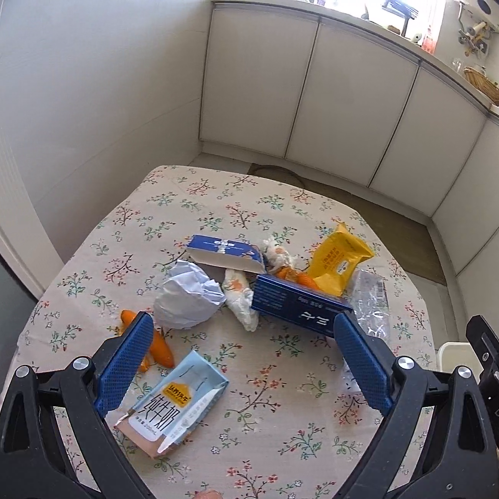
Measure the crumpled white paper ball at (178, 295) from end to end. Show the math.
Physical span ≈ 6.3 cm
Edges: (163, 282), (207, 320)
Span in the image = √((207 - 163)² + (320 - 282)²) = 58 px
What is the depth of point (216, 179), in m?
0.46
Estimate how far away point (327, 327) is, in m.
0.23
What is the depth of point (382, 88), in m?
0.61
